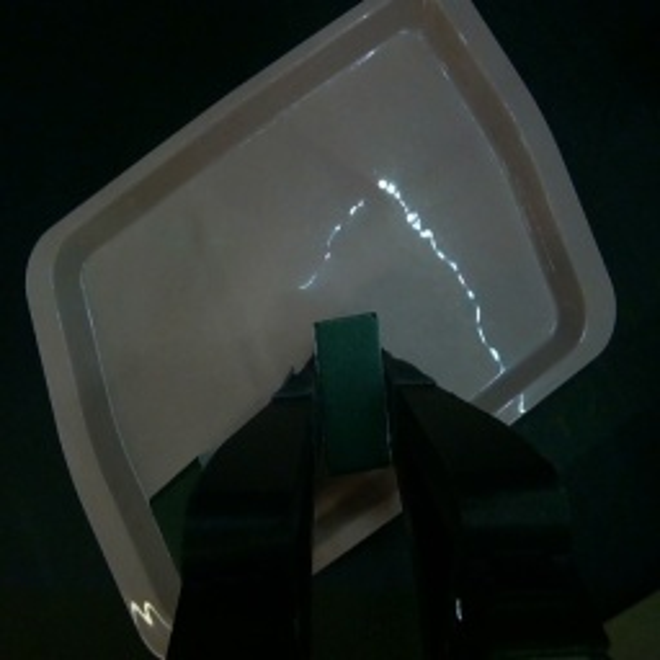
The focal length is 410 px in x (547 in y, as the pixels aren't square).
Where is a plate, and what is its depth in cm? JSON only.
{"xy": [233, 233], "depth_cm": 17.7}
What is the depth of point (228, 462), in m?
0.083
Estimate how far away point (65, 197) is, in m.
0.185
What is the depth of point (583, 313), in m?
0.157
